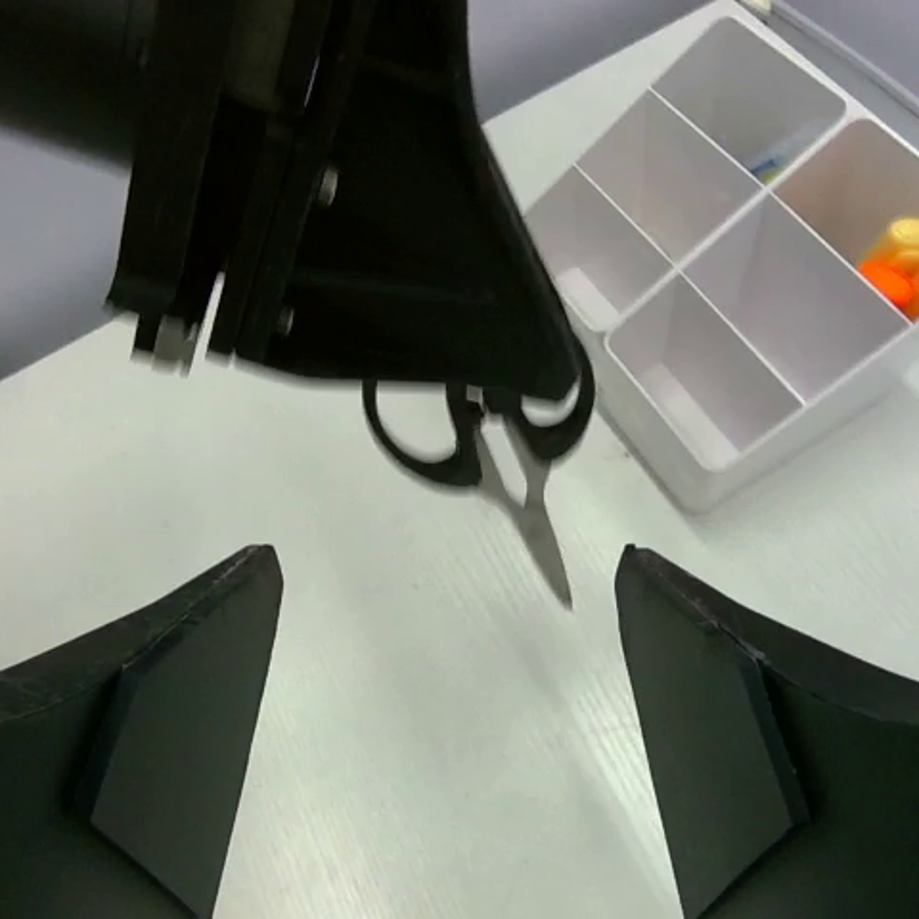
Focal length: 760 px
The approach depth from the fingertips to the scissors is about 2.2 inches.
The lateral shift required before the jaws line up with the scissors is 0.3 inches right.
